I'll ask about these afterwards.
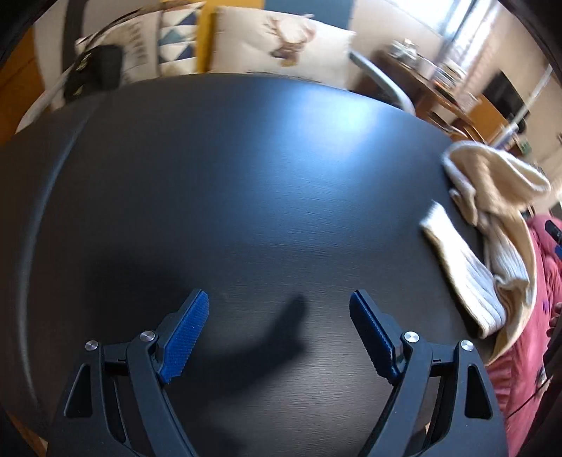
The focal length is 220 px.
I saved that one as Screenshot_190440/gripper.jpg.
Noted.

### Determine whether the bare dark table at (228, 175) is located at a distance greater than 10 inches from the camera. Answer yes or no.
no

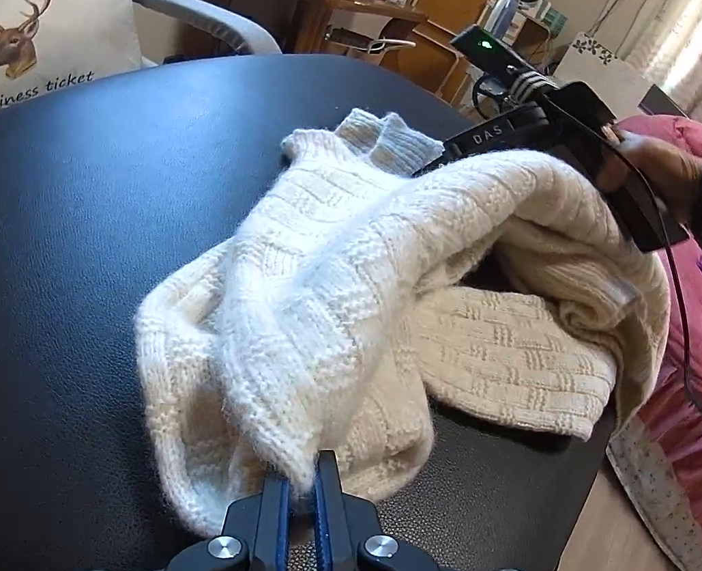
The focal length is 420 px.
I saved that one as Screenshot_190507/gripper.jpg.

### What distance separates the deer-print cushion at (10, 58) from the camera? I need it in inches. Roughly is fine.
18 inches

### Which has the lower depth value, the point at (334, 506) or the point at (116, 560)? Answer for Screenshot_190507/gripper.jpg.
the point at (334, 506)

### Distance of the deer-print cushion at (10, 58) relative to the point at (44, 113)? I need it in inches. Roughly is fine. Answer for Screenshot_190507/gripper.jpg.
17 inches

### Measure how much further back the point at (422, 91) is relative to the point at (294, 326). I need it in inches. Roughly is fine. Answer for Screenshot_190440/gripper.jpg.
21 inches

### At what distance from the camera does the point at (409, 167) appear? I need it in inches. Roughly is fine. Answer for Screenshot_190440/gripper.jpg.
10 inches

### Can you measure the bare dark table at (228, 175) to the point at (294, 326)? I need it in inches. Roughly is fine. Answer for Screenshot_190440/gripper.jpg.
5 inches

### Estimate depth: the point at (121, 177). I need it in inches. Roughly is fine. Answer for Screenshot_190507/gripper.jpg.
9 inches

